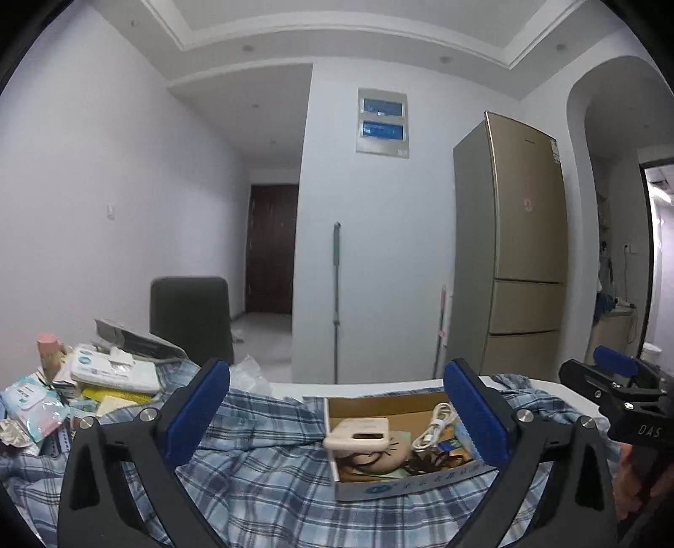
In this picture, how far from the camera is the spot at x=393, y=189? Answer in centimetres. 142.0 centimetres
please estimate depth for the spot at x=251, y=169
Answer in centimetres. 389.1 centimetres
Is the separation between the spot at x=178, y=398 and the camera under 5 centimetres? no
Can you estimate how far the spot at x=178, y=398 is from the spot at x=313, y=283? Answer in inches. 54.9 inches
